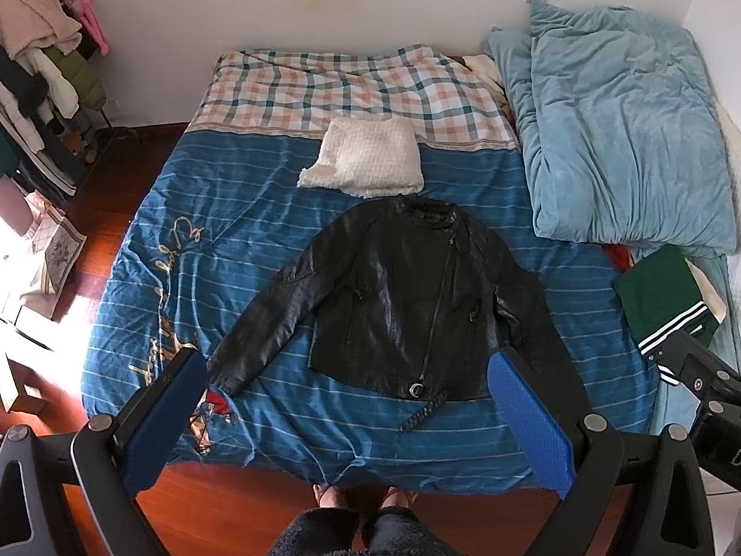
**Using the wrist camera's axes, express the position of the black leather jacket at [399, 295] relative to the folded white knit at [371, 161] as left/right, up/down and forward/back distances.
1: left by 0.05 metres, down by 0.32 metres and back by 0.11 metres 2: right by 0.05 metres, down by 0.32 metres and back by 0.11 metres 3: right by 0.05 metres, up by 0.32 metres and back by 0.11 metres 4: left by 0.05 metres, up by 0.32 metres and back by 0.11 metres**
2: right by 0.05 metres, down by 0.32 metres and back by 0.11 metres

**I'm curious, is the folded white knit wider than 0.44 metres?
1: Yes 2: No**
2: No

